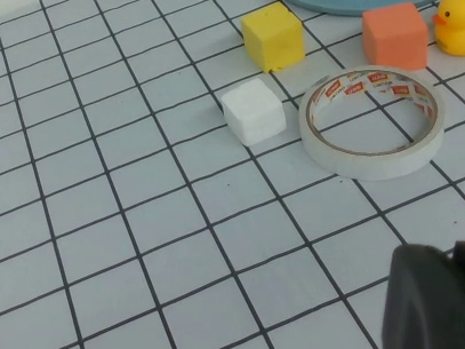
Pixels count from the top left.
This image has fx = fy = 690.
**Question:** How far does the small yellow toy at (x=272, y=30) lie from the point of view of this shot? Round it.
**Answer:** 52 cm

**Question:** narrower than 2.8 cm, the orange block?
**Answer:** no

